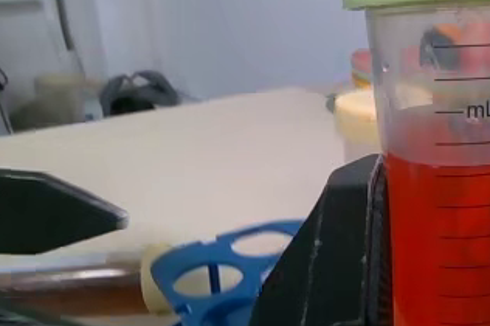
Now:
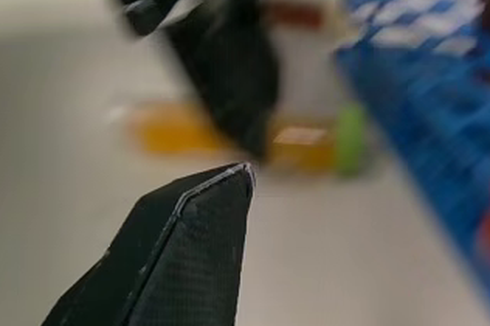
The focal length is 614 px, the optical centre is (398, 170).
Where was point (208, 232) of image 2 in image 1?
on the gripper
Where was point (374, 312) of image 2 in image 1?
out of view
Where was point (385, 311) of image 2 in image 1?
out of view
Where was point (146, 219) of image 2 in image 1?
on the gripper
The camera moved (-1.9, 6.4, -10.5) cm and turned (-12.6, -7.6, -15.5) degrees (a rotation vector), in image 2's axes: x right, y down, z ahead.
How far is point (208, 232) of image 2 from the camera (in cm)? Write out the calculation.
Match in image 1: it moves with the camera, so can't triangulate
Depth by eye ≈ 8.3 cm
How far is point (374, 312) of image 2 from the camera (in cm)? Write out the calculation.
Match in image 1: out of view, so can't triangulate
Depth by eye ≈ 23.4 cm
